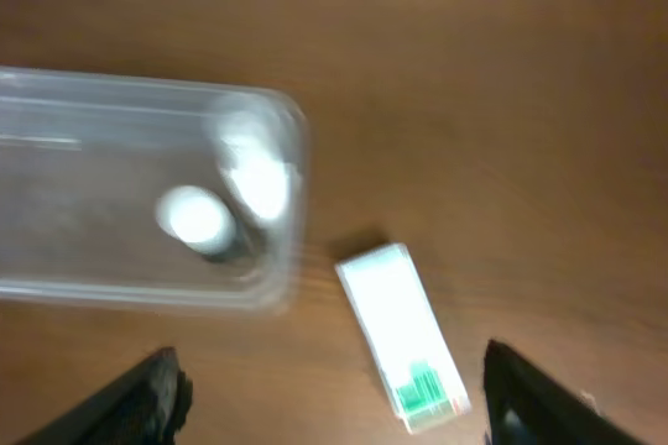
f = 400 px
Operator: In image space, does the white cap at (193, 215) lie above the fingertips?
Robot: yes
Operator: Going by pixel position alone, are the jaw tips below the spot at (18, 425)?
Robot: no
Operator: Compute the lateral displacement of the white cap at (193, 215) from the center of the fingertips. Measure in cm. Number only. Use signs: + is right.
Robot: -6.8
